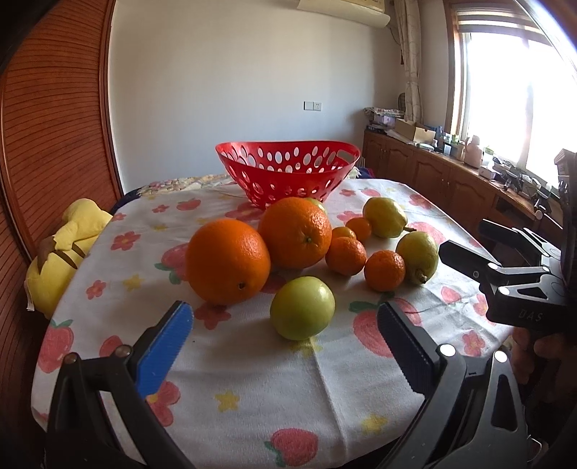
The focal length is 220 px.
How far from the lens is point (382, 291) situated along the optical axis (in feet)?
0.709

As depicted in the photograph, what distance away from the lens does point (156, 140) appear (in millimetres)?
1648

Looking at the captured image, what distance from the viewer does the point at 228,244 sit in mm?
172

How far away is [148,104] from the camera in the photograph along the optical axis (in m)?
1.424

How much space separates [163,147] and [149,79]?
2.277 ft

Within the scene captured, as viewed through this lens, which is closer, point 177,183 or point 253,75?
point 177,183

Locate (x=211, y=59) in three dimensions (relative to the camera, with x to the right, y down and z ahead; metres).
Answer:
(-0.644, -1.539, 1.348)

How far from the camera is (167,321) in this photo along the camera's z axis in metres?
0.084

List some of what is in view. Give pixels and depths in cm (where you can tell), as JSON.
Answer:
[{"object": "red perforated basket", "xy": [287, 173], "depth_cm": 27.0}, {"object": "yellow plush toy", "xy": [61, 253]}, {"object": "flowered cloth", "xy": [252, 379], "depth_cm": 14.7}]

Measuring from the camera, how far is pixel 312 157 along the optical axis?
45.1 centimetres

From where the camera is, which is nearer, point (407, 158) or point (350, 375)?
point (350, 375)

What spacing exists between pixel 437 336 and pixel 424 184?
1595mm

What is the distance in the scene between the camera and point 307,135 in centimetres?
196.6

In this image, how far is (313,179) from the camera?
11.20 inches

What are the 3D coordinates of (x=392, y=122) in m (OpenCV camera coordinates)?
(0.992, -1.096, 1.694)

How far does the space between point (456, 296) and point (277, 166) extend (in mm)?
409

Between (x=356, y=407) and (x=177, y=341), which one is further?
(x=356, y=407)

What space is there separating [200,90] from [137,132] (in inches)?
27.89
